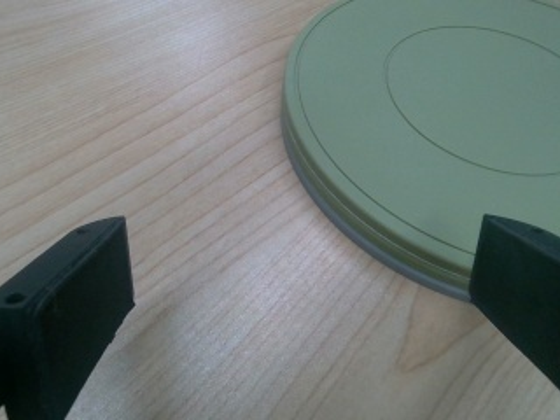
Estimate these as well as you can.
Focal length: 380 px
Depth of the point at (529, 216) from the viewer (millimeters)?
122 mm.
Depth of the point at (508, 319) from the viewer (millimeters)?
83 mm.
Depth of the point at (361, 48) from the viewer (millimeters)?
162 mm.
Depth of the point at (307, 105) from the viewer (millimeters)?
142 mm.
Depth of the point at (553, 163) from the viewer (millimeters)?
134 mm.
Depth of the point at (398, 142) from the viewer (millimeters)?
135 mm.
